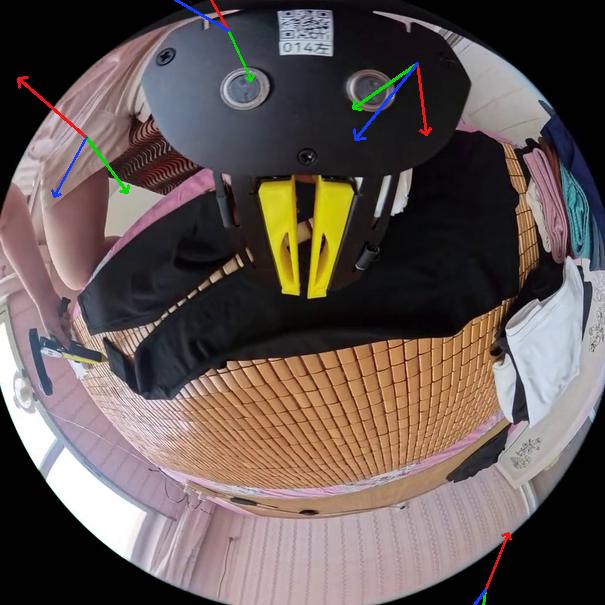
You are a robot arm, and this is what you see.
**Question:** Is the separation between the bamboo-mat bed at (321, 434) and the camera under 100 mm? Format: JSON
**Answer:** {"result": false}

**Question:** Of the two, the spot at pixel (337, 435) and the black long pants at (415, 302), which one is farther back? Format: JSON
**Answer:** {"result": "spot at pixel (337, 435)"}

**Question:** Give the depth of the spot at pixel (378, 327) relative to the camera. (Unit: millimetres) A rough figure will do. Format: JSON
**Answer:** {"result_mm": 223}

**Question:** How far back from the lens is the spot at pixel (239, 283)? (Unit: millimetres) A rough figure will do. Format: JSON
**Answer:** {"result_mm": 222}

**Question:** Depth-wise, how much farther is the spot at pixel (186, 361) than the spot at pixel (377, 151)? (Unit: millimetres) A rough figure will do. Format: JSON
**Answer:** {"result_mm": 220}

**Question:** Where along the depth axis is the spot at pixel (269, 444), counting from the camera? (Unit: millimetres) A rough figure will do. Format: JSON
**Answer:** {"result_mm": 334}

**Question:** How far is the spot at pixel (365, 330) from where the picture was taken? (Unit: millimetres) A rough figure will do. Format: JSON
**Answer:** {"result_mm": 224}

